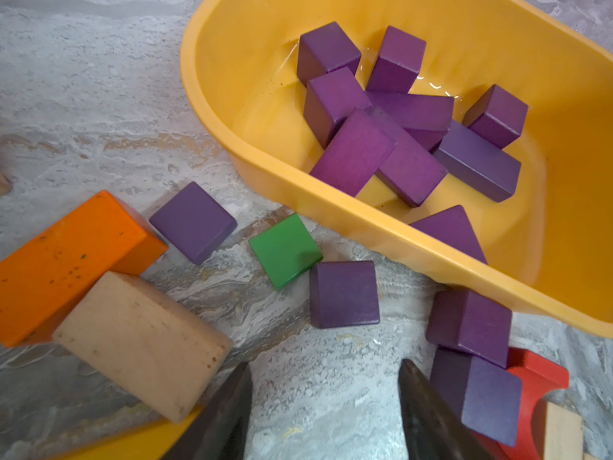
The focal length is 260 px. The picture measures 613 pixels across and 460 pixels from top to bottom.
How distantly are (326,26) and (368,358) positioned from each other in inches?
7.51

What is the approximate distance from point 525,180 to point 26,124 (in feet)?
1.075

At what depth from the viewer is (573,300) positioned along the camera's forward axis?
0.435ft

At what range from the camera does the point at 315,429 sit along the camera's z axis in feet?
0.441

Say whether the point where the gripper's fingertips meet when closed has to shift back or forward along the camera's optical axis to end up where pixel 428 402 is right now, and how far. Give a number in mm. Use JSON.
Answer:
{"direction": "back", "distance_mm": 26}

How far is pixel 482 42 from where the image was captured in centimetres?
16.2

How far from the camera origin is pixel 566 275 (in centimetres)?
14.6

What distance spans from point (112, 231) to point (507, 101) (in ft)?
0.796

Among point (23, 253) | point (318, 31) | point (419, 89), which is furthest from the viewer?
point (419, 89)

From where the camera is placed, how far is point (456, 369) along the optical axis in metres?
0.129

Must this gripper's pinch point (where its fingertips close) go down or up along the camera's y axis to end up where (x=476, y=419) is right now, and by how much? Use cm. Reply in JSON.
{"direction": "down", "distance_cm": 3.4}

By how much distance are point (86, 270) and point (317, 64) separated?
0.153 m

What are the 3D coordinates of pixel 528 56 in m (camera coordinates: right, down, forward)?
(0.147, -0.107, 0.156)

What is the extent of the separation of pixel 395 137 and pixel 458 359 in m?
0.123

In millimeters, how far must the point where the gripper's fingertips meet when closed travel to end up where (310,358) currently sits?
50

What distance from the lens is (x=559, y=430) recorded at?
0.135m

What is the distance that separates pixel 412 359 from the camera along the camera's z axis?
148 millimetres

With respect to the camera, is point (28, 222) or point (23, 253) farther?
point (28, 222)

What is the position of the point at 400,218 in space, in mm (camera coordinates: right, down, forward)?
(63, -7, 166)

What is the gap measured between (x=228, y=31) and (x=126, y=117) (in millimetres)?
86

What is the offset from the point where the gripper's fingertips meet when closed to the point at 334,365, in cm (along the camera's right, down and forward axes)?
(0.8, 2.1, 4.7)

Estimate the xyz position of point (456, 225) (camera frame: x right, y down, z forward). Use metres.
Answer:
(0.084, -0.002, 0.137)

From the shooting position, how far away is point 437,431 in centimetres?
6.2

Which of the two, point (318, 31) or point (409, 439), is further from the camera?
point (318, 31)

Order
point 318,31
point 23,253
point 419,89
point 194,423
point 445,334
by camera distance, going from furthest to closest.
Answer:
point 419,89 > point 318,31 > point 445,334 > point 23,253 > point 194,423

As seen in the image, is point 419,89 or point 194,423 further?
point 419,89

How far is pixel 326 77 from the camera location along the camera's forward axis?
150mm
